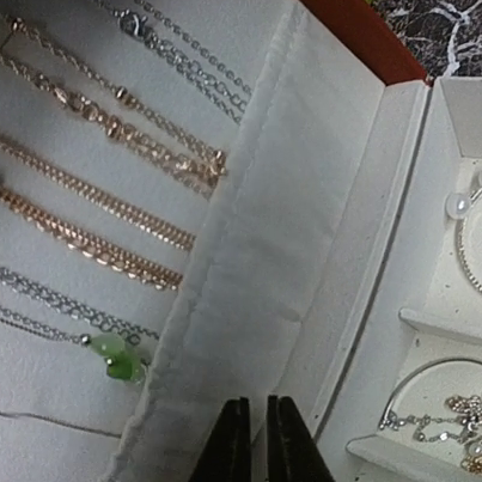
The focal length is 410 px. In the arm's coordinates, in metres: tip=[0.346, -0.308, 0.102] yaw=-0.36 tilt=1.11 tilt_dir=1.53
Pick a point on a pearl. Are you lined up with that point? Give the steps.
Pearl: at (457, 201)
Going straight down, the gripper lands at: (321, 418)
Offset right in the picture ≈ 0.059 m
Offset up in the picture ≈ 0.083 m
Picture right, in the arm's axes = (cos(yaw), sin(yaw)) = (cos(-0.36), sin(-0.36)) = (0.936, -0.352)
Picture up, in the arm's axes = (-sin(yaw), cos(yaw)) = (0.352, 0.936)
Move = offset right × picture right + offset up × picture up = 0.059 × (0.936, -0.352) + 0.083 × (0.352, 0.936) = (0.084, 0.057) m
Target = tip + move = (0.346, -0.308) + (0.084, 0.057) = (0.430, -0.251) m
Distance to move = √(0.084² + 0.057²) = 0.102 m
Lined up (within 0.02 m)? 0.102 ≥ 0.02, so no
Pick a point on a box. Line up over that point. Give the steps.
Box: at (324, 287)
Going straight down, the gripper lands at: (321, 418)
Offset right in the picture ≈ 0.007 m
Offset up in the picture ≈ 0.043 m
Picture right, in the arm's axes = (cos(yaw), sin(yaw)) = (cos(-0.36), sin(-0.36)) = (0.936, -0.352)
Picture up, in the arm's axes = (-sin(yaw), cos(yaw)) = (0.352, 0.936)
Move = offset right × picture right + offset up × picture up = 0.007 × (0.936, -0.352) + 0.043 × (0.352, 0.936) = (0.022, 0.038) m
Target = tip + move = (0.346, -0.308) + (0.022, 0.038) = (0.368, -0.270) m
Distance to move = √(0.022² + 0.038²) = 0.044 m
Lined up to begin with (within 0.02 m)? 0.044 ≥ 0.02, so no
